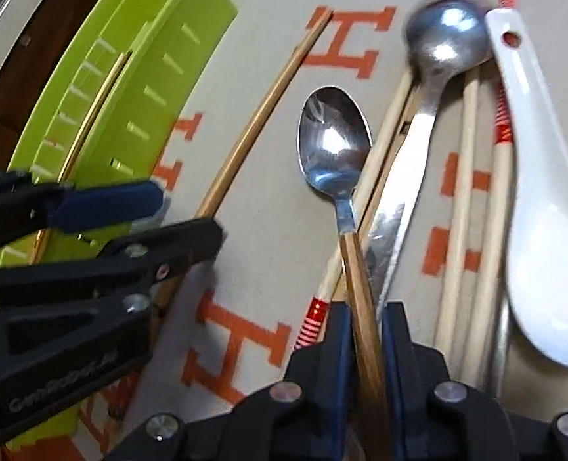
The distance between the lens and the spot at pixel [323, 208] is 154 millimetres.
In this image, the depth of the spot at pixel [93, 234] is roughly 191 millimetres.
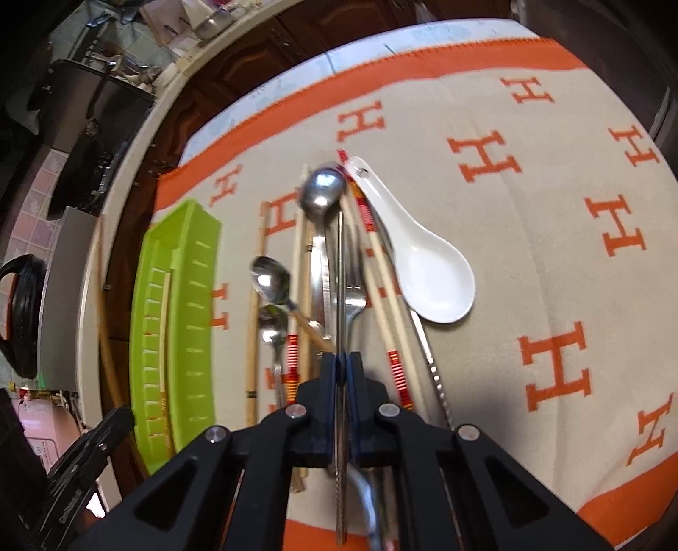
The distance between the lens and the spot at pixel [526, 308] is 120 millimetres.
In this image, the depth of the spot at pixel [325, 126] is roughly 222 millimetres.
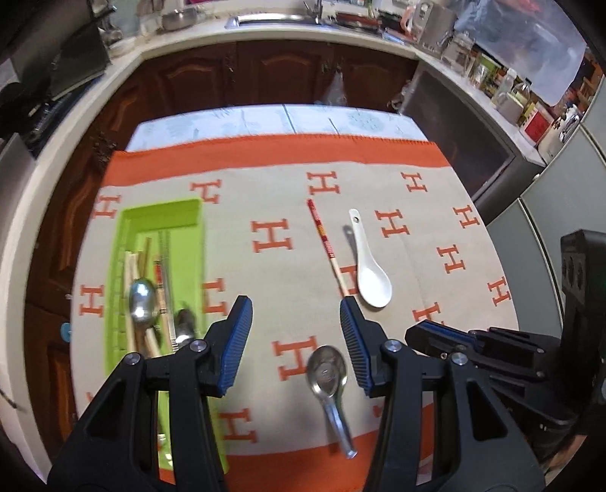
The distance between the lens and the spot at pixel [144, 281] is 229 millimetres.
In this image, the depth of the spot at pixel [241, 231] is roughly 288 millimetres.
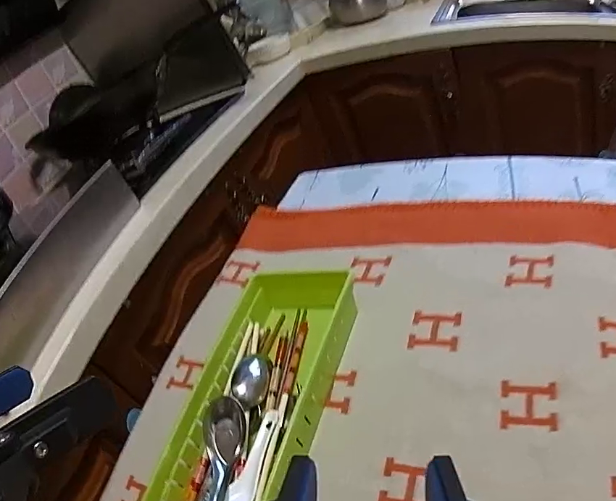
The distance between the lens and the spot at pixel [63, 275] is 523 millimetres.
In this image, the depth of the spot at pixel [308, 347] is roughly 428 millimetres.
